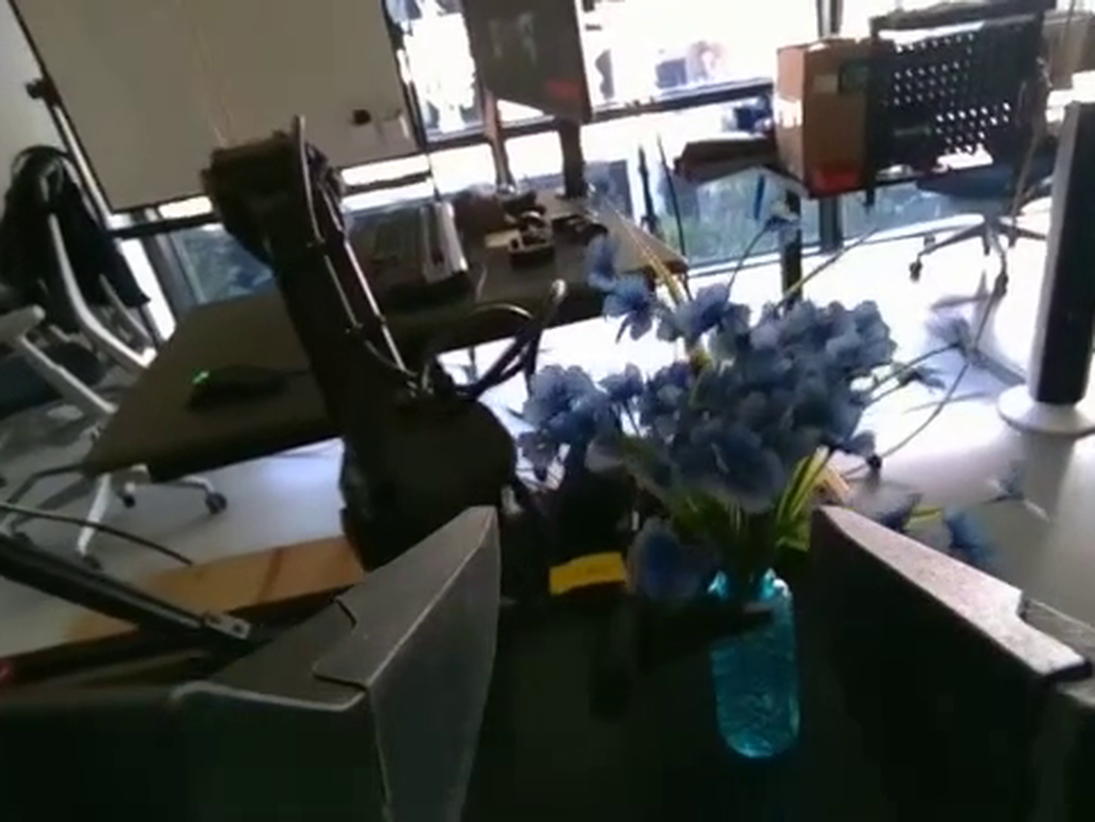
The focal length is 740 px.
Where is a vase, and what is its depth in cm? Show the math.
Position in the image: (753, 658)
Opposite edges: (713, 667), (795, 662)
Span in pixels = sqrt((795 - 713)^2 + (667 - 662)^2) = 82 px
Real span ≈ 5.1 cm
Distance from the camera = focal length * real span / span in pixels = 740 * 5.1 / 82 = 46.0 cm
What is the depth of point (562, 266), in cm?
99.5
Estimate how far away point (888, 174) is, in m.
2.10
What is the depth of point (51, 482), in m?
2.68
